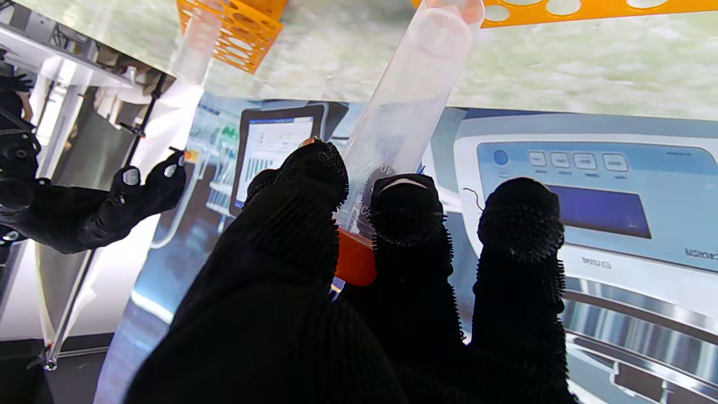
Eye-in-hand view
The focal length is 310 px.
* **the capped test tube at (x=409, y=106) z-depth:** 131mm.
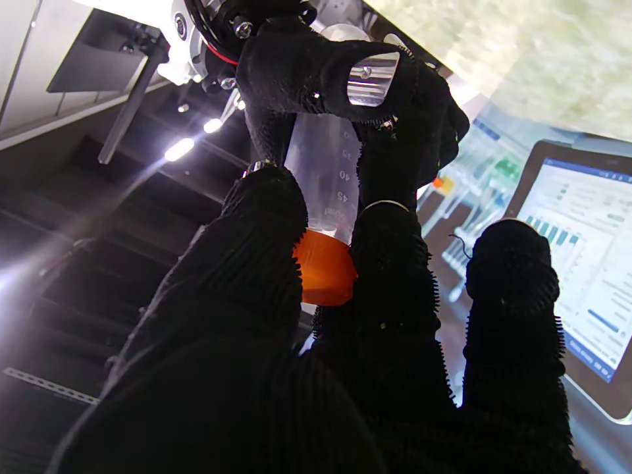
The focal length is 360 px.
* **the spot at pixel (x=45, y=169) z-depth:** 4012mm.
